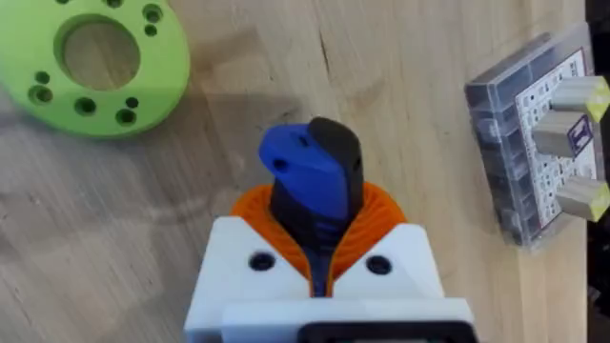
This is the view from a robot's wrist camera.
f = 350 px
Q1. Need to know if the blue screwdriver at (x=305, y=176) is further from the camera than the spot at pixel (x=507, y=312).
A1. nope

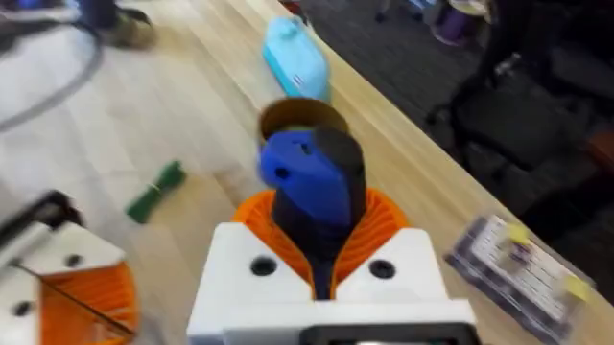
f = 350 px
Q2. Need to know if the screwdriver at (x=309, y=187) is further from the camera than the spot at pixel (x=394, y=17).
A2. nope

